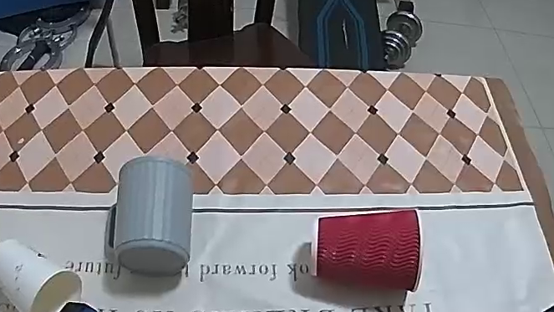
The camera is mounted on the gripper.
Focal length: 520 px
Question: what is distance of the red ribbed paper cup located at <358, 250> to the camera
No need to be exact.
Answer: 20 in

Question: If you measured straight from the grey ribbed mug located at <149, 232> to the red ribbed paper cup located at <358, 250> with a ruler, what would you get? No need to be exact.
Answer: 8 in

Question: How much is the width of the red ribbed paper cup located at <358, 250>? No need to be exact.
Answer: 3 in

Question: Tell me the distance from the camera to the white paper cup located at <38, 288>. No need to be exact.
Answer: 16 in

